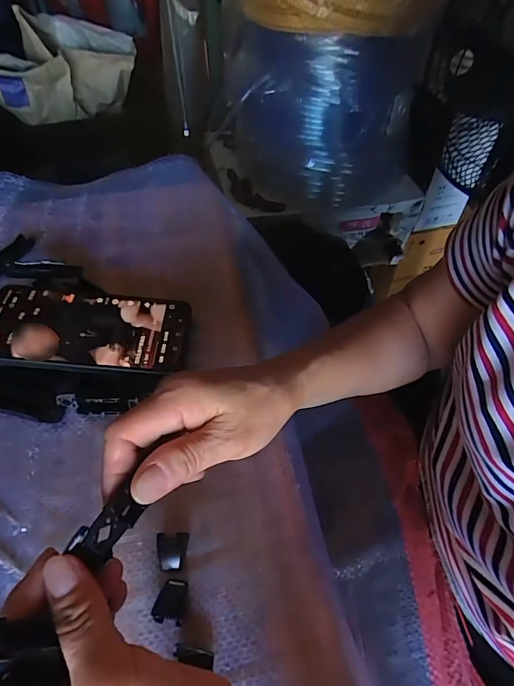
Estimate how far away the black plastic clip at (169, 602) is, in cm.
25.1
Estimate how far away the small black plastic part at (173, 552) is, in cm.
27.0
